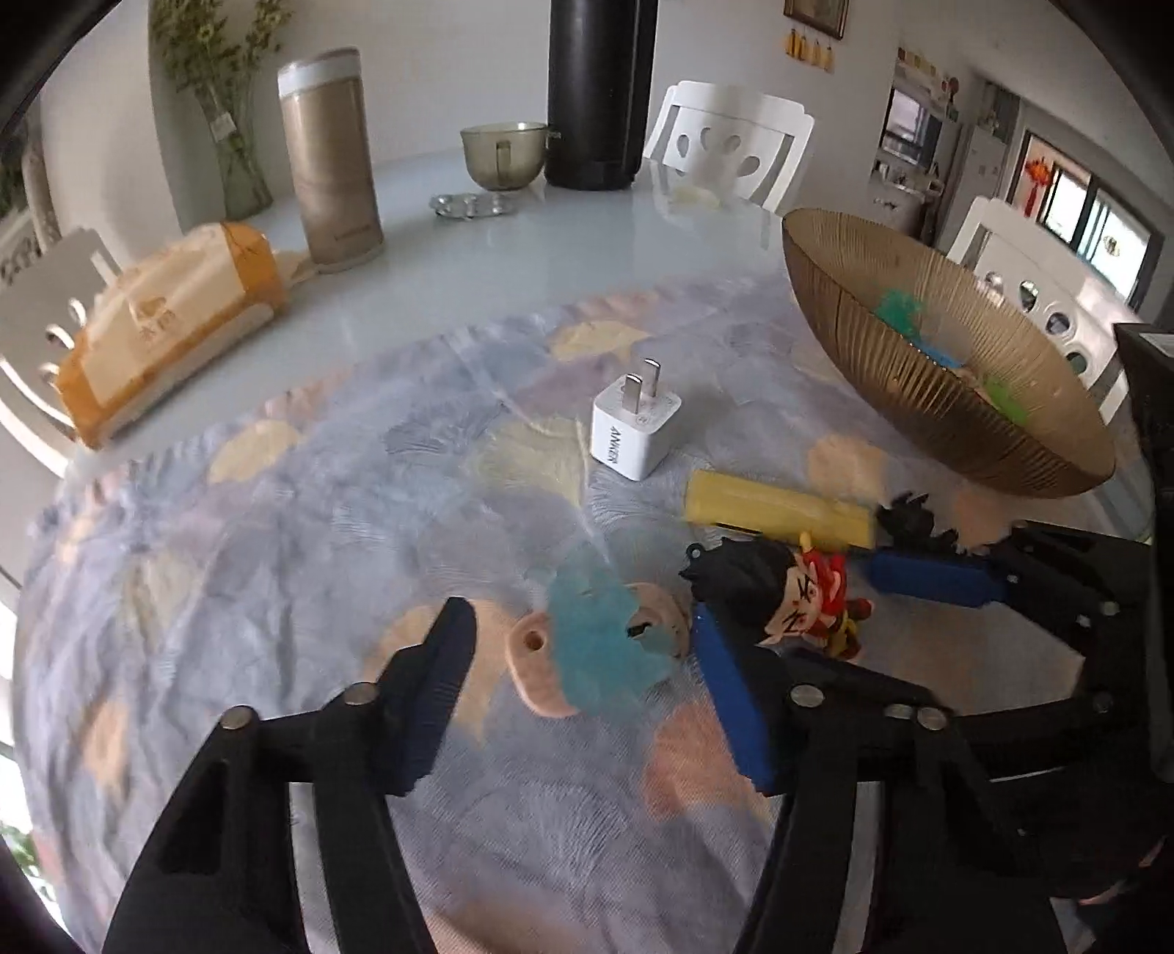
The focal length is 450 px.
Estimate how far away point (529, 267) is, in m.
0.298
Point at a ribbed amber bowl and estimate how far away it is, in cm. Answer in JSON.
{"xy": [932, 382], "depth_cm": 13.4}
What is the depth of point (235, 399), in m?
0.203
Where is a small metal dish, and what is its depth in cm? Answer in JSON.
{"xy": [474, 204], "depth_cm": 38.9}
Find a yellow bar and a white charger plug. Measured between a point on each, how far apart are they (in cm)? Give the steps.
Yellow bar: at (778, 507), depth: about 16.1 cm
White charger plug: at (635, 430), depth: about 15.8 cm
Offset across the image: about 6.3 cm
Depth offset = 16.1 - 15.8 = 0.3 cm
Distance = sqrt(offset across the image^2 + depth offset^2) = sqrt(6.3^2 + 0.3^2) = 6.3 cm
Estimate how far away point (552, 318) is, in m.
0.249
